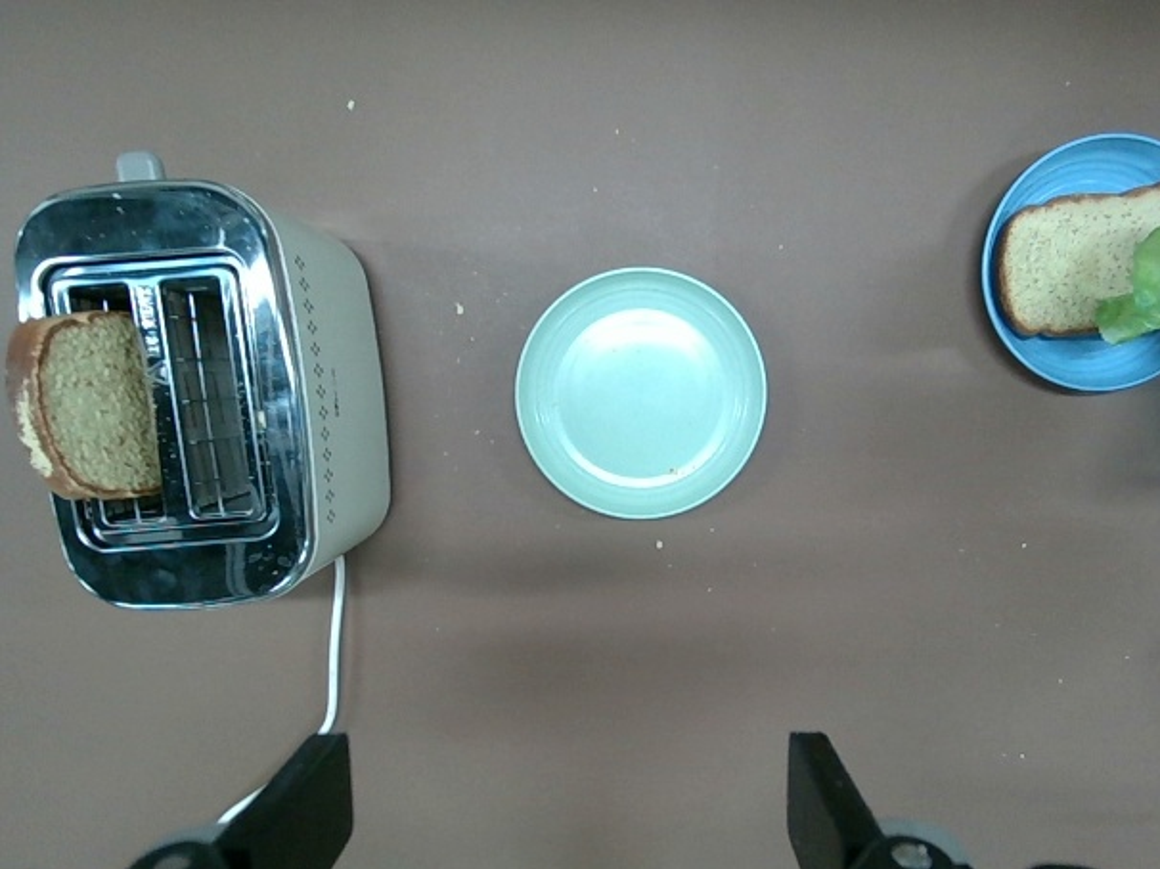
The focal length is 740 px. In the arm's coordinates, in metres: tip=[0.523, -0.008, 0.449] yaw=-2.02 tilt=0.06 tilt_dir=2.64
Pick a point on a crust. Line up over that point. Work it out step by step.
Crust: at (31, 335)
Going straight down, the gripper lands at: (608, 462)
Error right in the picture ≈ -0.292 m
Error up in the picture ≈ 0.104 m
Picture right, in the arm's axes = (cos(yaw), sin(yaw)) = (cos(-2.02), sin(-2.02)) = (-0.434, -0.901)
Picture up, in the arm's axes = (-sin(yaw), cos(yaw)) = (0.901, -0.434)
Move = error right * picture right + error up * picture up = -0.292 * (-0.434, -0.901) + 0.104 * (0.901, -0.434) = (0.220, 0.218) m
New position = tip + move = (0.523, -0.008) + (0.220, 0.218) = (0.743, 0.210) m
Length of the move = sqrt(0.220^2 + 0.218^2) = 0.310 m
Already lined up (within 0.02 m)? 0.310 >= 0.02, so no
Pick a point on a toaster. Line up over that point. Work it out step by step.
Toaster: at (249, 305)
Going straight down, the gripper lands at: (608, 462)
Error right in the picture ≈ -0.198 m
Error up in the picture ≈ 0.120 m
Picture right, in the arm's axes = (cos(yaw), sin(yaw)) = (cos(-2.02), sin(-2.02)) = (-0.434, -0.901)
Picture up, in the arm's axes = (-sin(yaw), cos(yaw)) = (0.901, -0.434)
Move = error right * picture right + error up * picture up = -0.198 * (-0.434, -0.901) + 0.120 * (0.901, -0.434) = (0.194, 0.126) m
New position = tip + move = (0.523, -0.008) + (0.194, 0.126) = (0.717, 0.118) m
Length of the move = sqrt(0.194^2 + 0.126^2) = 0.231 m
Already lined up (within 0.02 m)? 0.231 >= 0.02, so no
